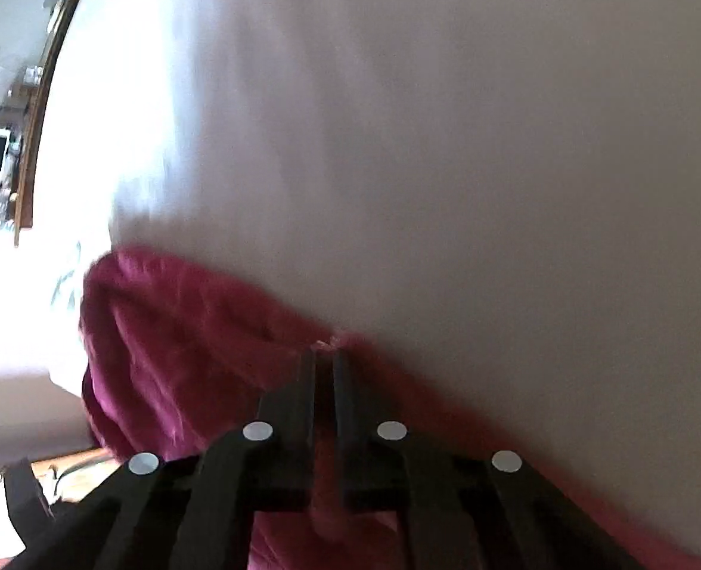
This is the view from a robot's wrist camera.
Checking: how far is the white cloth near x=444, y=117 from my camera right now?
around 0.107 metres

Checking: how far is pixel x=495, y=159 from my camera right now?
around 0.102 metres

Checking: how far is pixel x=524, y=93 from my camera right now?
around 0.091 metres

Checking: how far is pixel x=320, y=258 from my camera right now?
around 0.143 metres

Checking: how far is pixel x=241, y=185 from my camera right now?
around 0.164 metres

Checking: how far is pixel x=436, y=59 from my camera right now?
around 0.103 metres

